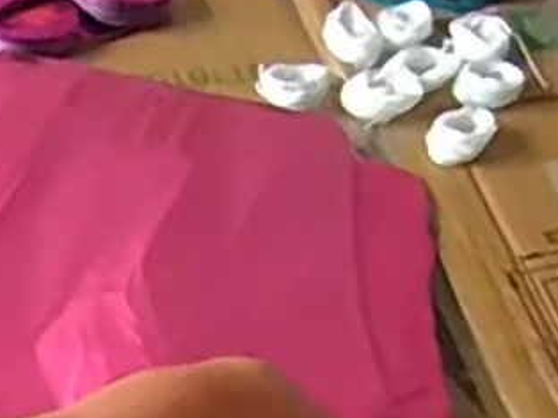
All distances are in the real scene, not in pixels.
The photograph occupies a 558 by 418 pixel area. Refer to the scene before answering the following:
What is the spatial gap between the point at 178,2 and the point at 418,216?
0.172 m

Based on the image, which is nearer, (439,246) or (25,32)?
(439,246)

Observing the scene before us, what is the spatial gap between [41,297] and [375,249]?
0.122 metres

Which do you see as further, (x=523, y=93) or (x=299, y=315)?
(x=523, y=93)

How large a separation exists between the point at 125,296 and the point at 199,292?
0.025 metres

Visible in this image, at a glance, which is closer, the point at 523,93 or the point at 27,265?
the point at 27,265

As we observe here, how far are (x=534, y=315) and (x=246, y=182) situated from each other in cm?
11.8

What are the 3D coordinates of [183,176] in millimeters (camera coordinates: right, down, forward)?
(-36, -12, 433)

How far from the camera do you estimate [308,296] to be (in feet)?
1.317

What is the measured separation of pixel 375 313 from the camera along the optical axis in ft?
1.322

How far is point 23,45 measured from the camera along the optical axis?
49.7cm

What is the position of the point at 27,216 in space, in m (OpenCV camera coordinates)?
(-0.090, 0.002, 0.413)

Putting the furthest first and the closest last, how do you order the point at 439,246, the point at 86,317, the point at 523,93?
the point at 523,93, the point at 439,246, the point at 86,317

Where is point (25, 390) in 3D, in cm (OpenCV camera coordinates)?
(-8.0, 5.7, 36.5)

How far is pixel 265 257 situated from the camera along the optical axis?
410mm

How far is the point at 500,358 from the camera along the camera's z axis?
40.7cm

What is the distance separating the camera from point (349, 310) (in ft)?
1.316

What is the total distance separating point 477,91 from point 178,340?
184mm

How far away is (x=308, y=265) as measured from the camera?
16.18 inches

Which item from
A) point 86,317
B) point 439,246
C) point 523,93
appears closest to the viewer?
point 86,317

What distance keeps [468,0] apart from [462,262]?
0.584ft

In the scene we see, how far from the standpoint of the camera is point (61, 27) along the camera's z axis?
50.8 cm

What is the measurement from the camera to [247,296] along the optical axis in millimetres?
398
